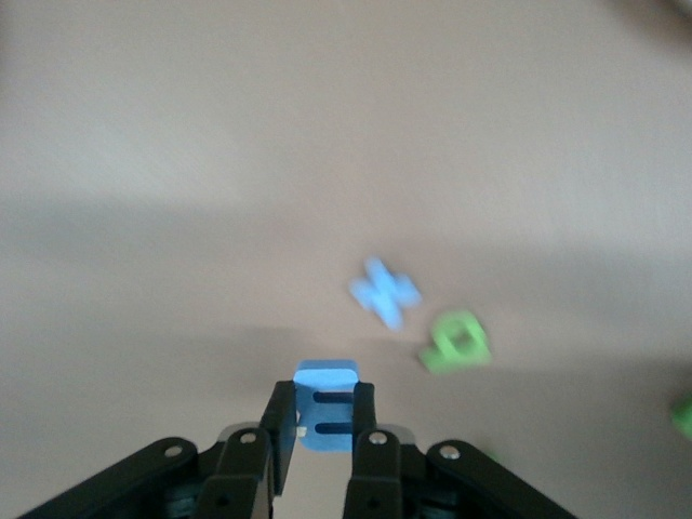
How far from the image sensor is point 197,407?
0.731 feet

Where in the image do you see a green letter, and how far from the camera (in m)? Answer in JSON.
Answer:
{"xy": [455, 343], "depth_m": 0.209}

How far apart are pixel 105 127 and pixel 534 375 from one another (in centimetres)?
25.1

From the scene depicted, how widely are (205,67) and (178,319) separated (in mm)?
127

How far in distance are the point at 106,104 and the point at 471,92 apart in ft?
0.588

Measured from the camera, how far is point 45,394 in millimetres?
225

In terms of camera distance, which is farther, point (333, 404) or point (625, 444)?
point (625, 444)

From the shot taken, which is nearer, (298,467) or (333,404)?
(333,404)

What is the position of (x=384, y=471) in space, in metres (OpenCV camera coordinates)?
(0.008, 0.049, 0.098)

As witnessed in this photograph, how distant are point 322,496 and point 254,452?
13.8cm

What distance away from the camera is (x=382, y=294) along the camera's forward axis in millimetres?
209

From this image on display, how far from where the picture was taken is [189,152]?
0.680 feet

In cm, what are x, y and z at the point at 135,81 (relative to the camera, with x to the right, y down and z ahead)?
(-10.5, -9.0, 20.4)

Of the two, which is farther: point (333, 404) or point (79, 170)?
point (79, 170)

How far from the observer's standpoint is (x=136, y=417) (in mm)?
225

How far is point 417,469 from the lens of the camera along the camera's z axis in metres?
0.111

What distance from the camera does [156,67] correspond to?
203mm

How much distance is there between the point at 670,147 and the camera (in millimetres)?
198
